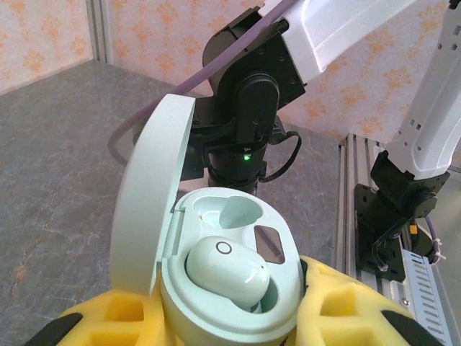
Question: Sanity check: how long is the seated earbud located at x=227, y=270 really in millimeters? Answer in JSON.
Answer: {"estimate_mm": 22}

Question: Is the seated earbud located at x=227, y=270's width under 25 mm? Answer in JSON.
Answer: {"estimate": true}

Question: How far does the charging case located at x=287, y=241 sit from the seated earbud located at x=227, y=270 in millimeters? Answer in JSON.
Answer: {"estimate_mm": 28}

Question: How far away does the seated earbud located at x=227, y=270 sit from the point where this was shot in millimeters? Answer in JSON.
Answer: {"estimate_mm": 69}

